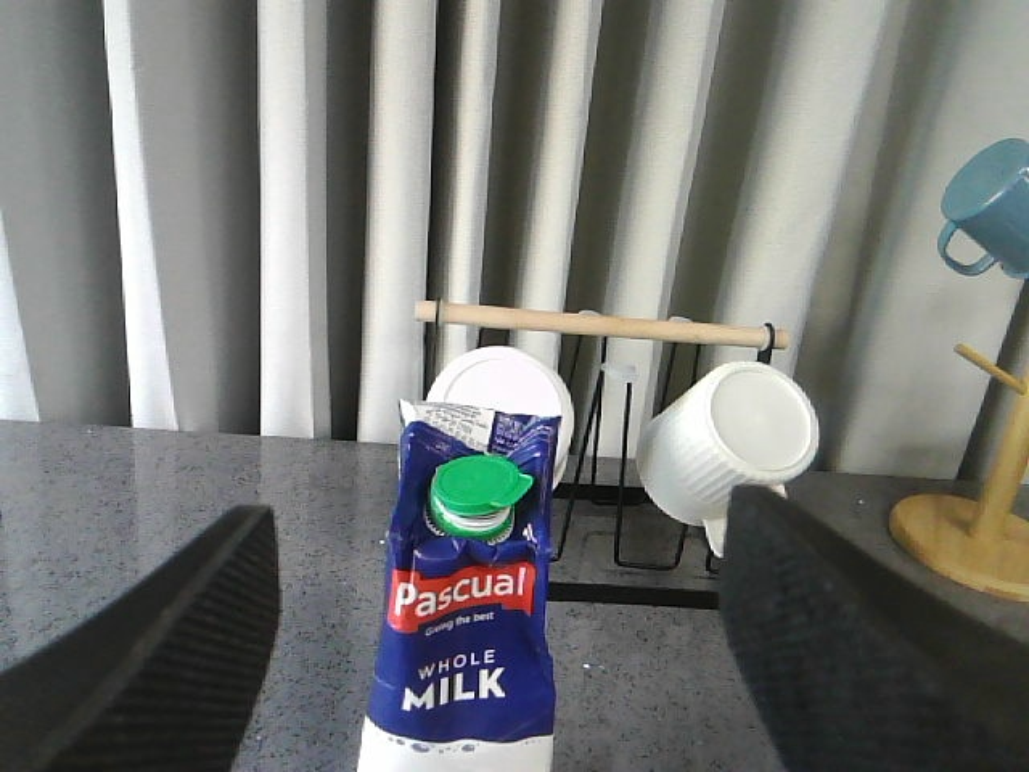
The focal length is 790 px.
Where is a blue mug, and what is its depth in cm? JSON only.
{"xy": [984, 205], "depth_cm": 51.9}
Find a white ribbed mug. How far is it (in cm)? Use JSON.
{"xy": [742, 427], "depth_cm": 45.7}
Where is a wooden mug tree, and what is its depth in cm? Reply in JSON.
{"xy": [973, 542], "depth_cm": 61.2}
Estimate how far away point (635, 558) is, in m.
0.562
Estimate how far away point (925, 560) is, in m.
0.600
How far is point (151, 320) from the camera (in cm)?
63.3
